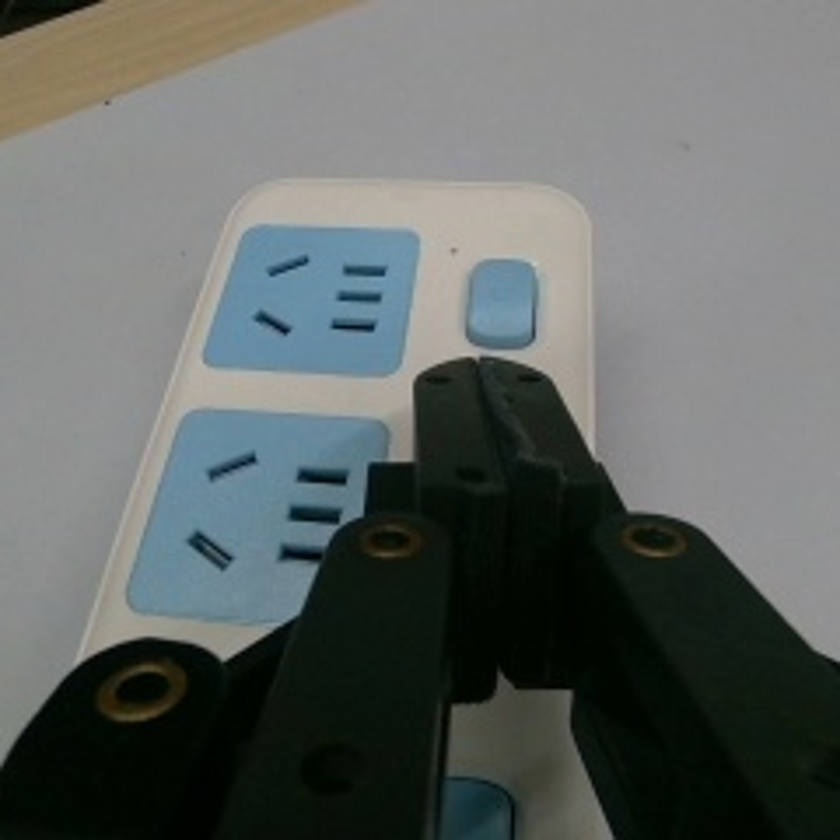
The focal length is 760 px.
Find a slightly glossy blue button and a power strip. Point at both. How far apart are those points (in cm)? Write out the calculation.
Slightly glossy blue button: at (502, 278), depth ≈ 13.1 cm
Power strip: at (379, 278), depth ≈ 13.5 cm
Gap in the image plane ≈ 2.1 cm
Depth gap = 13.5 - 13.1 = 0.4 cm
Distance = sqrt(gap in the image plane^2 + depth gap^2) = sqrt(2.1^2 + 0.4^2) = 2.1 cm
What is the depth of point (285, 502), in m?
0.113
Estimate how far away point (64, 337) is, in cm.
17.2
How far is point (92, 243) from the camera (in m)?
0.188
